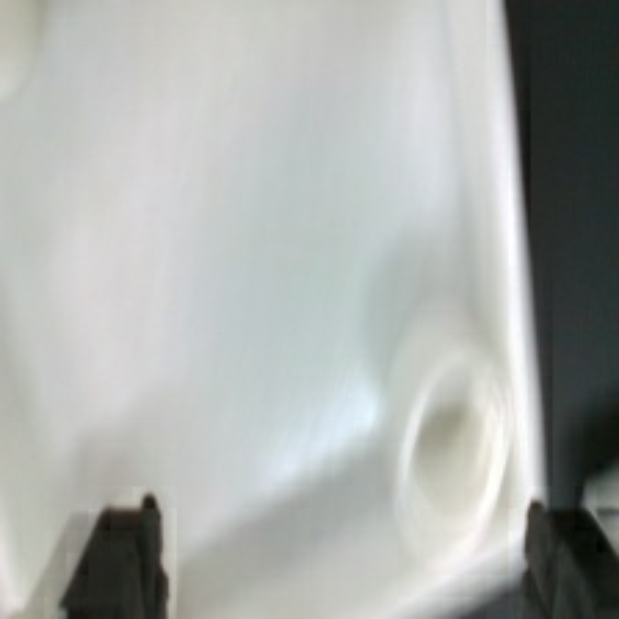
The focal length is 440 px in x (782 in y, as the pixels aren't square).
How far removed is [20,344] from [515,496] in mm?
184

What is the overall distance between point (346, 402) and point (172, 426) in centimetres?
6.3

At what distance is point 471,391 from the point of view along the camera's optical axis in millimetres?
164

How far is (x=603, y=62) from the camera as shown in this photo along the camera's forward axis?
147mm

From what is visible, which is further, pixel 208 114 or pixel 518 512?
pixel 518 512

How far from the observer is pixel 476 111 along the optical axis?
0.147m

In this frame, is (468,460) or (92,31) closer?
(92,31)

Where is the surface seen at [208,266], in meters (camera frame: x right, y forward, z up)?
(-0.036, 0.150, 0.007)

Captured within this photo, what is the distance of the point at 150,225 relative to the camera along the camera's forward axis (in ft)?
0.481

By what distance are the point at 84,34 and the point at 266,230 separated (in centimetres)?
6.5

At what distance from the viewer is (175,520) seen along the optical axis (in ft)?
0.534

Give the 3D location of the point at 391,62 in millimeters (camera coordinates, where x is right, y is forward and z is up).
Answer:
(25, 142, 44)

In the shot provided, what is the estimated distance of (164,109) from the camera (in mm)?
141

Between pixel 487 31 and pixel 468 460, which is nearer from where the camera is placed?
pixel 487 31

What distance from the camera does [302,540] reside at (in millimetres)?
168

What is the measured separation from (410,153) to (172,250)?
0.083 metres

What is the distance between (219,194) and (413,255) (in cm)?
6.8

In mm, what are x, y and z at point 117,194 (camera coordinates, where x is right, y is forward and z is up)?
(-65, 144, 20)

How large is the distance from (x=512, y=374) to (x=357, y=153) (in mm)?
76

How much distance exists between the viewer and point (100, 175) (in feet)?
0.469

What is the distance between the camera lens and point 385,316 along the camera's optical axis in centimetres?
15.7
